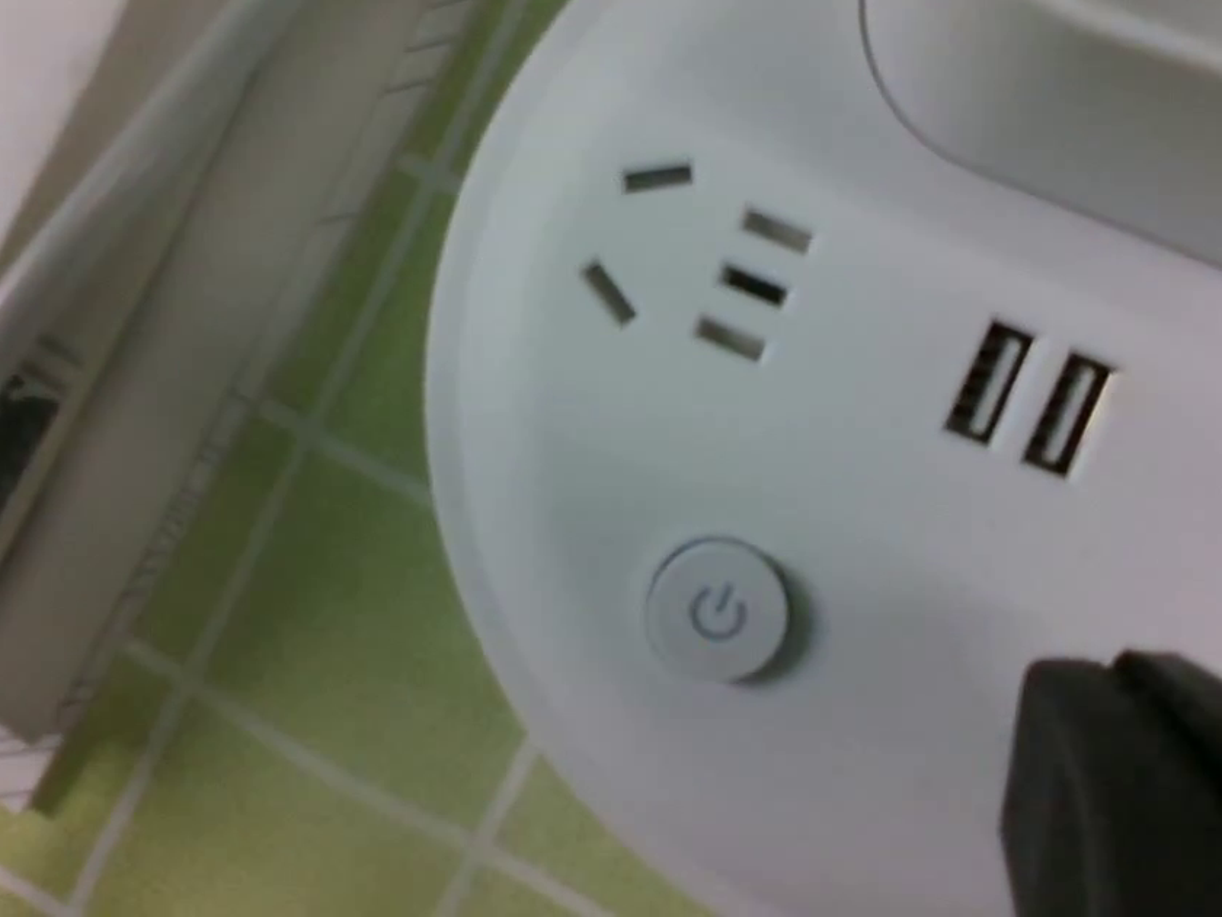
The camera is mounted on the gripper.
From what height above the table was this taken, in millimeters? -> 174
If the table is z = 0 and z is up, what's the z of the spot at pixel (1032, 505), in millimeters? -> 30
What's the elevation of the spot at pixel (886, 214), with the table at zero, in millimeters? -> 30
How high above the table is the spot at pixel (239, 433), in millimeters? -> 0
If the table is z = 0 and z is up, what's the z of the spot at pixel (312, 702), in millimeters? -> 0
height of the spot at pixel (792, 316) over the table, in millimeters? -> 30
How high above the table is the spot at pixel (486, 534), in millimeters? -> 27
